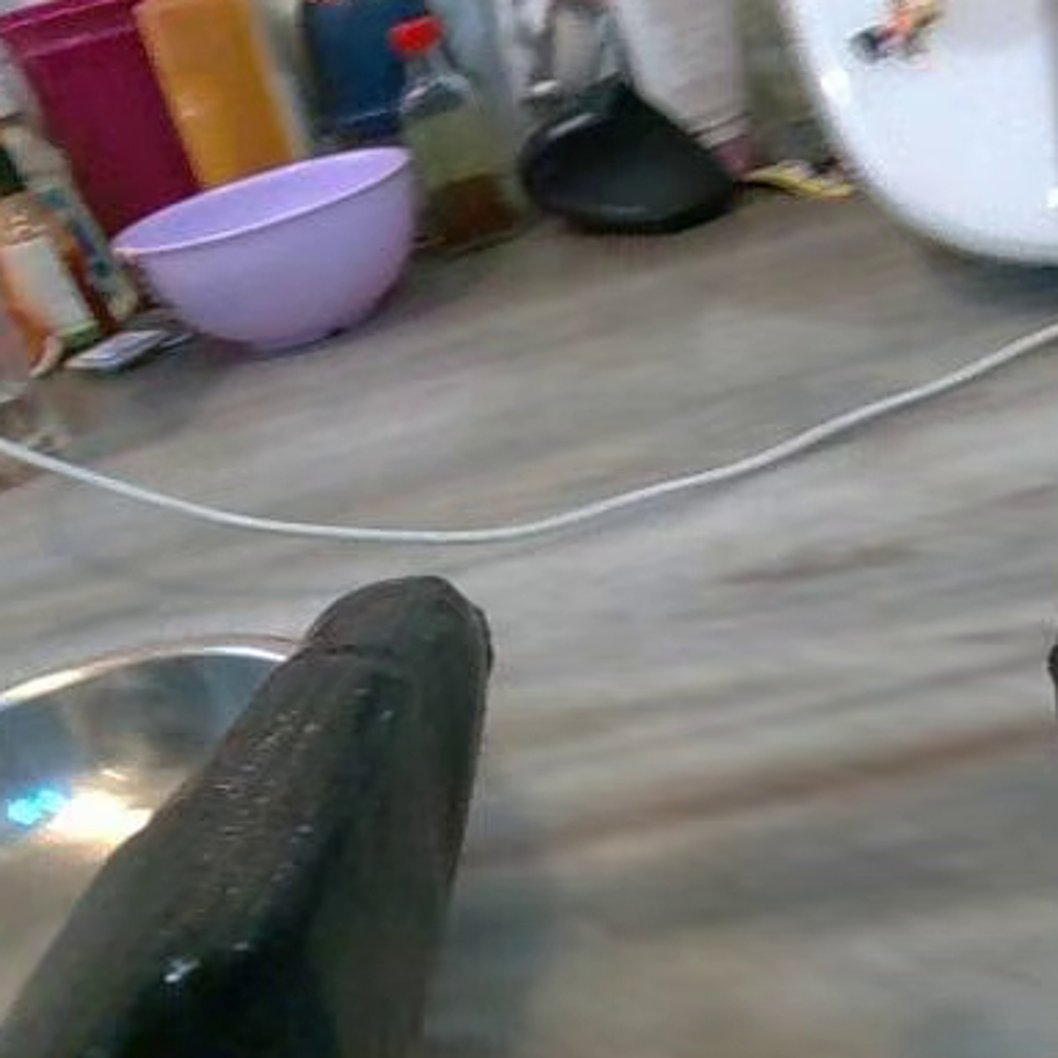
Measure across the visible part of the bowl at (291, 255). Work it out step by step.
Real span: about 11.9 cm
Endpoints: (160, 299), (410, 216)
Span in the image = sqrt((410 - 160)^2 + (299 - 216)^2) = 263 px
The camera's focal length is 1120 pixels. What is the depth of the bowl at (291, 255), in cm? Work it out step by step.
Distance = focal length * real span / span in the image = 1120 * 11.9 / 263 = 50.7 cm
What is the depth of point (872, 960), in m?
0.173
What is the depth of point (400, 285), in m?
0.589
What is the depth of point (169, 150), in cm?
60.9
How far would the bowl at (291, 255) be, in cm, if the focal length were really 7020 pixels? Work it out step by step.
Distance = focal length * real span / span in the image = 7020 * 11.9 / 263 = 317.6 cm
